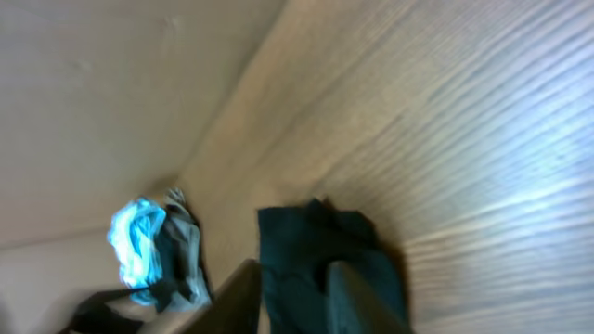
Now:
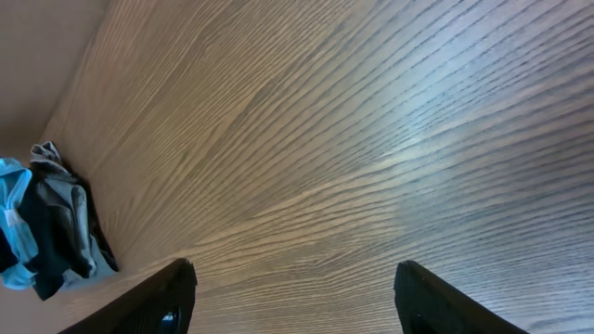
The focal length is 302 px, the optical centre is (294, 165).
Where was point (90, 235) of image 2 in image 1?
[198, 267]
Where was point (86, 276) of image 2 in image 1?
[190, 300]
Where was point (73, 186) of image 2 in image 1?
[191, 226]
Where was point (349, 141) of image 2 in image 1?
[407, 211]
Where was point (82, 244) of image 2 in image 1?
[191, 273]
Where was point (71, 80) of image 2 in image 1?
[200, 144]
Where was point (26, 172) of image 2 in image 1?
[162, 212]
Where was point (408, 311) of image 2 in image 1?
on the gripper
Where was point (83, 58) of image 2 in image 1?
[210, 129]
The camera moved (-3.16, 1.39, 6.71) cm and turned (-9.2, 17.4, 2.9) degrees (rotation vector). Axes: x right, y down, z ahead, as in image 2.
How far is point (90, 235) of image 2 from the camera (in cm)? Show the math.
In image 1: (198, 267)
Lens distortion: small
With the camera's turn undone = (198, 267) rotated by (9.2, -17.4, -2.9) degrees = (95, 234)
Shift in x = 95 − 90 = 5 px, too small to triangulate
Depth by eye ≈ 59.7 cm
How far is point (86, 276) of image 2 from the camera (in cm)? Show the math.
In image 1: (190, 300)
Lens distortion: small
With the camera's turn undone = (190, 300) rotated by (9.2, -17.4, -2.9) degrees = (90, 270)
Shift in y = 270 − 276 = -6 px, too small to triangulate
Depth by eye ≈ 59.5 cm
